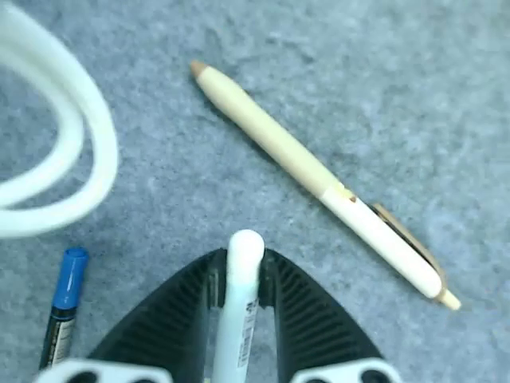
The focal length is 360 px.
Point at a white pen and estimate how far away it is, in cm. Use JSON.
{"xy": [372, 223], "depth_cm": 14.0}
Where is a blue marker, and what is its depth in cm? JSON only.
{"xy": [60, 323], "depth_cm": 15.4}
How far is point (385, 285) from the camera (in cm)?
15.5
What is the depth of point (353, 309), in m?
0.159
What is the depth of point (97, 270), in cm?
15.8
